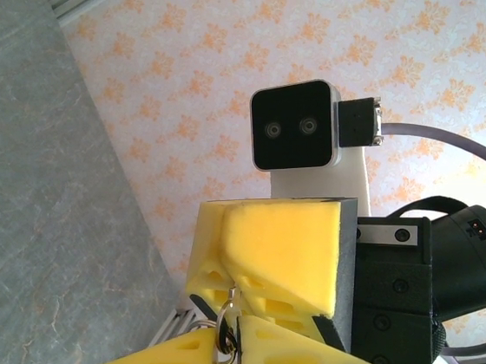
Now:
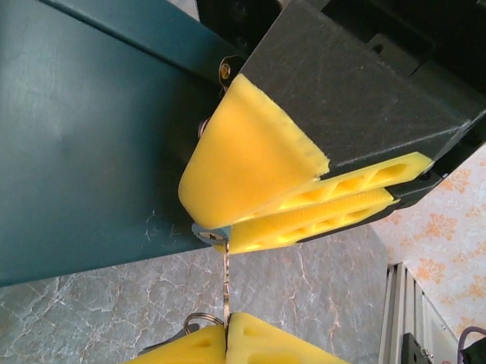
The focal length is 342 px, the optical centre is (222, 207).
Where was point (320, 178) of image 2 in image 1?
out of view
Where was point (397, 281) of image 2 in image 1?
[179, 326]
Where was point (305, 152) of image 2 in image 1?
out of view
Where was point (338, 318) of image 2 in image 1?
[80, 362]
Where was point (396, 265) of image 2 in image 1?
[186, 311]
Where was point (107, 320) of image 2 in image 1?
out of view
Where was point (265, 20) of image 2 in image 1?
out of view
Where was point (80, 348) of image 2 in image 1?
out of view
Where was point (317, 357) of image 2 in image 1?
on the gripper
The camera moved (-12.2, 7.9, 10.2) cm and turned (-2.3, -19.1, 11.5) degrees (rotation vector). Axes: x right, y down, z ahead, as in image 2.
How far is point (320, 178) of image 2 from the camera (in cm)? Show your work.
In image 1: out of view, so can't triangulate
Depth: about 8.0 cm
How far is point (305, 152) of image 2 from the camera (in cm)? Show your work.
In image 1: out of view, so can't triangulate
Depth: about 8.0 cm
